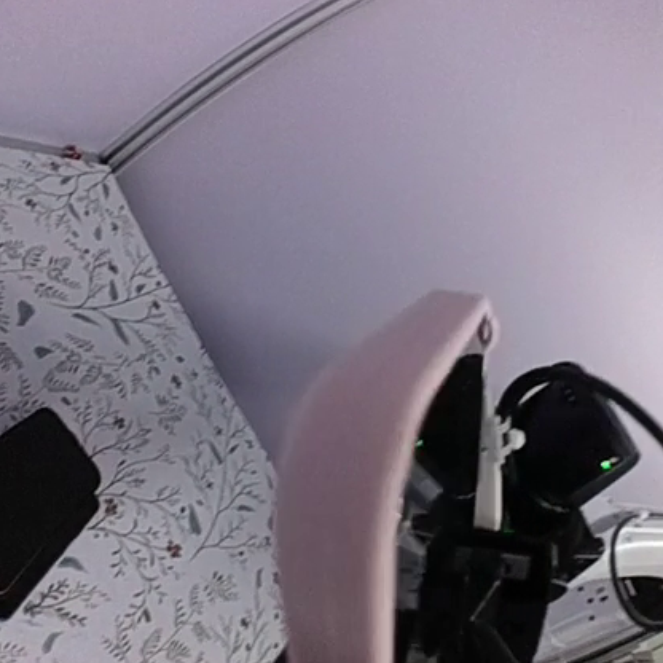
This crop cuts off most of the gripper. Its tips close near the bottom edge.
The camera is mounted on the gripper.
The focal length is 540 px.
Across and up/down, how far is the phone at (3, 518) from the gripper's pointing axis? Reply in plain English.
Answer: The in-plane displacement from the gripper axis to the phone at (3, 518) amounts to 24.4 centimetres left and 11.1 centimetres down.
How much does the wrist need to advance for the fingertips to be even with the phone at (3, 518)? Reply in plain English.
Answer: The gripper's remaining advance to be level with the phone at (3, 518) is 14.2 centimetres.
